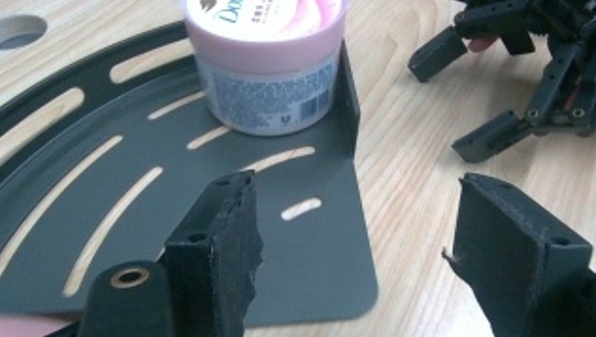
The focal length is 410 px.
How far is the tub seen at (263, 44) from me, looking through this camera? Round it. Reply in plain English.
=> The z-distance from the camera to the tub seen at (263, 44) is 9 inches.
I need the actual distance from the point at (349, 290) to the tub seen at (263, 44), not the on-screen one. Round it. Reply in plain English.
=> The straight-line distance between the point at (349, 290) and the tub seen at (263, 44) is 5 inches.
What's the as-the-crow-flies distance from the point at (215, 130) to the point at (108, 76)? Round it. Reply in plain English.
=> The segment joining the point at (215, 130) and the point at (108, 76) has a length of 3 inches.
